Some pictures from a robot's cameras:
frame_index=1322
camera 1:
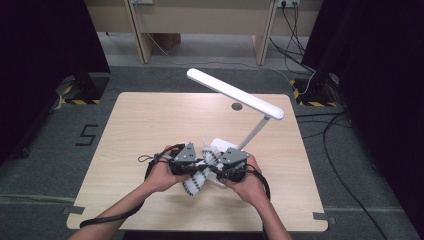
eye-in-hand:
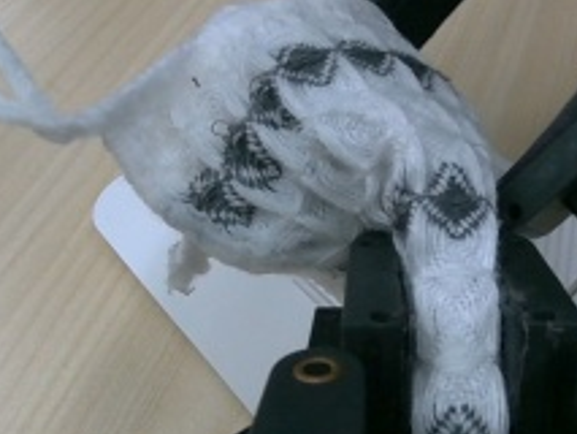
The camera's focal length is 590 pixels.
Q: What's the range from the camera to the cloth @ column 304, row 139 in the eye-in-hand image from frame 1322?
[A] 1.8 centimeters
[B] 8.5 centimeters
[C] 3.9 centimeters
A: [B] 8.5 centimeters
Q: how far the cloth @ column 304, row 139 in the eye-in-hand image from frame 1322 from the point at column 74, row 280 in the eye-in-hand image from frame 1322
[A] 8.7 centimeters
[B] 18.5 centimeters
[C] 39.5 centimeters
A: [B] 18.5 centimeters
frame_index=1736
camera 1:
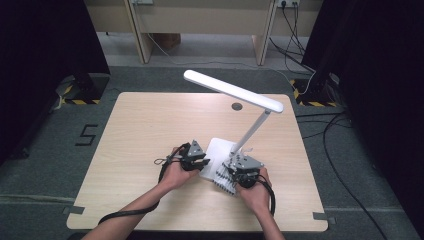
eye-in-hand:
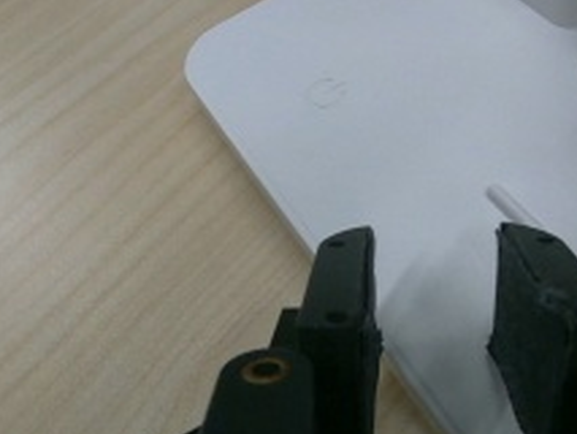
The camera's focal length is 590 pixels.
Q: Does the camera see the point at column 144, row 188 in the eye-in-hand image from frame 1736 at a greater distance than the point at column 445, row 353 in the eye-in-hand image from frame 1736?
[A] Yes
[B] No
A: [A] Yes
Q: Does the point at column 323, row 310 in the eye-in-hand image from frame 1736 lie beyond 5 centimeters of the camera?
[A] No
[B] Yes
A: [B] Yes
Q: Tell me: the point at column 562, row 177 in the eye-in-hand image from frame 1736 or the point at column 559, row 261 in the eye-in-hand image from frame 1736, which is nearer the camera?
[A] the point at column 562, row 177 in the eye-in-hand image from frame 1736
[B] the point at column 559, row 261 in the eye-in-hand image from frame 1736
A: [B] the point at column 559, row 261 in the eye-in-hand image from frame 1736
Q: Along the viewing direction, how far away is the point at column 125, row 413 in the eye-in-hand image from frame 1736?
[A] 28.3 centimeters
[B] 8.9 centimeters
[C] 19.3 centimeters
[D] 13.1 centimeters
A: [D] 13.1 centimeters
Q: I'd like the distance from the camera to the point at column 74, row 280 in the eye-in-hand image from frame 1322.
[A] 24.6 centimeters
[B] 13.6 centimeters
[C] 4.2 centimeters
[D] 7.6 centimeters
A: [A] 24.6 centimeters
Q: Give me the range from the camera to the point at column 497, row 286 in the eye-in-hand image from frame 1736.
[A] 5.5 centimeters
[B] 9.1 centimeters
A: [B] 9.1 centimeters
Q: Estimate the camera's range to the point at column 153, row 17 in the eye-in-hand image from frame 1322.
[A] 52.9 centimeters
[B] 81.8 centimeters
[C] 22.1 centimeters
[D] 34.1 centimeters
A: [D] 34.1 centimeters
